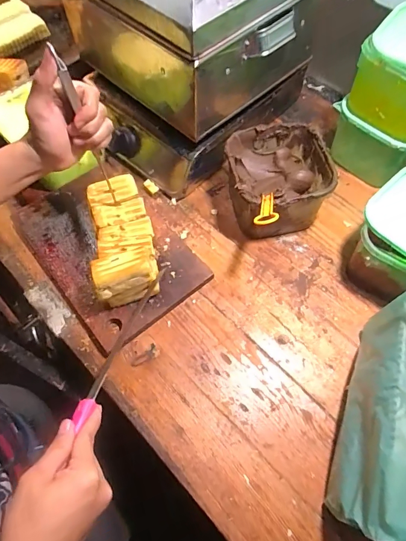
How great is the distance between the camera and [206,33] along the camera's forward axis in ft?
1.382

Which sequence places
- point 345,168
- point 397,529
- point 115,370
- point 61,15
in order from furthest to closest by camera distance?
point 61,15 > point 345,168 > point 115,370 > point 397,529

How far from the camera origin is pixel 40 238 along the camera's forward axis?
591 mm

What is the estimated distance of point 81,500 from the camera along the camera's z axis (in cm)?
29.5

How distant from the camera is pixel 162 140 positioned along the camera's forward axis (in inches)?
24.57

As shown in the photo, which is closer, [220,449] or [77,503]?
[77,503]

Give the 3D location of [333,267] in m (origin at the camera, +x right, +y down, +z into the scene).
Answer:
(0.205, -0.005, 0.573)

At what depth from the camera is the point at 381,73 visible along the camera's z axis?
0.501 meters

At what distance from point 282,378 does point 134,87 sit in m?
0.559

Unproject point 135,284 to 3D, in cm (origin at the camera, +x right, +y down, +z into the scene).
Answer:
(-8.9, 1.8, 48.3)

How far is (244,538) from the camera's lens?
1.330 ft

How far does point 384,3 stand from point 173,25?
387 mm

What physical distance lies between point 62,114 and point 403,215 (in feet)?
1.436

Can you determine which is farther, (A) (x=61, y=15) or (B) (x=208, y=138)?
(A) (x=61, y=15)

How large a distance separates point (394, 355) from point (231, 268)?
268 mm

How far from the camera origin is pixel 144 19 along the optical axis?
469mm

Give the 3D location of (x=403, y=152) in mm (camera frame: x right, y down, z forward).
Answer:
(312, -183, 567)

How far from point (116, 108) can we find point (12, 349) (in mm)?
446

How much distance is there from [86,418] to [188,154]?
1.331ft

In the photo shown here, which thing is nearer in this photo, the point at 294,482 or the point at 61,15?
the point at 294,482

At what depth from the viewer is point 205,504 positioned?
42.5 centimetres

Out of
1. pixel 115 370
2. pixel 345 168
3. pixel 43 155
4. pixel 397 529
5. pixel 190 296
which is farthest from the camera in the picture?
pixel 345 168

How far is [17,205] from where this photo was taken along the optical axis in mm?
634
